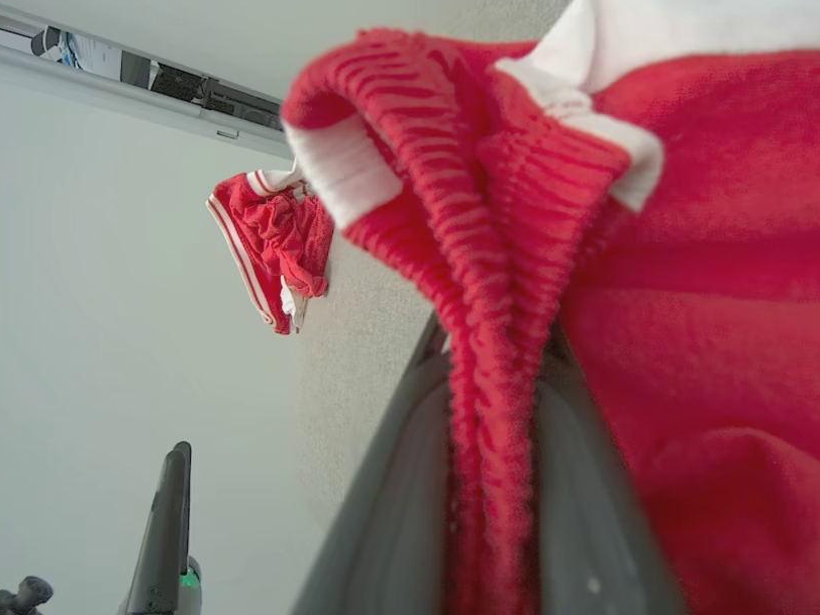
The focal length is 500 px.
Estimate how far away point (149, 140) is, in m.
0.864
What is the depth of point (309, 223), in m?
0.518
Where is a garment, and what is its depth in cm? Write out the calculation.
Location: (274, 219)
Edge pixels: (250, 171), (308, 297)
Span in pixels = √((308 − 250)² + (297 − 171)²) = 139 px
Real span ≈ 14.1 cm
Distance from the camera = focal length × real span ÷ span in pixels = 500 × 14.1 ÷ 139 = 50.7 cm
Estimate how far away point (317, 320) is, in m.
0.510
